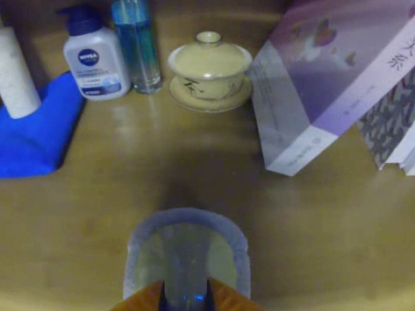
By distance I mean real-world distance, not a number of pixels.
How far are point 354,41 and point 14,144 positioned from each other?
31.1 centimetres

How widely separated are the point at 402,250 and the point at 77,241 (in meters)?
0.27

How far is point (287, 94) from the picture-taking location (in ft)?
0.75

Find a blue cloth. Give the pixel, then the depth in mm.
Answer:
[23,137], 243 mm

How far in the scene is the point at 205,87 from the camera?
25.7 cm

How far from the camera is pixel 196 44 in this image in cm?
26.3

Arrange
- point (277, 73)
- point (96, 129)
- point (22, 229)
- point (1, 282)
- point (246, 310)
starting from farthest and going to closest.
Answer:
point (96, 129) → point (277, 73) → point (22, 229) → point (1, 282) → point (246, 310)

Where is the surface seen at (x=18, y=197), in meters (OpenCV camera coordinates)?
(-0.179, 0.043, 0.221)

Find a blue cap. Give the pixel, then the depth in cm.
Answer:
(83, 22), 22.2 cm

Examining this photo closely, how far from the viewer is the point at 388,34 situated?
126 mm

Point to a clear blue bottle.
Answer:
[137,39]

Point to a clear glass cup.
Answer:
(189, 250)

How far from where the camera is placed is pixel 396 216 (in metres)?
0.20

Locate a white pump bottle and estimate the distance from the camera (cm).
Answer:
[5, 62], 23.3 cm

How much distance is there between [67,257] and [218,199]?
13.3 centimetres

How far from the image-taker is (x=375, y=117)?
0.24 metres

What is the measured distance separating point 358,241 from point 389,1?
20.3 centimetres

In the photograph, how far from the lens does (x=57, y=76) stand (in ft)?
1.03

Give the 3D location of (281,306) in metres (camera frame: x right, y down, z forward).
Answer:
(0.053, 0.118, 0.162)

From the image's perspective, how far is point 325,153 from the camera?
25.3 centimetres

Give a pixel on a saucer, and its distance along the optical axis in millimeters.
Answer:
(209, 106), 281 millimeters

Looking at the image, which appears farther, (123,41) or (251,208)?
(123,41)

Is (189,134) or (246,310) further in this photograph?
(189,134)
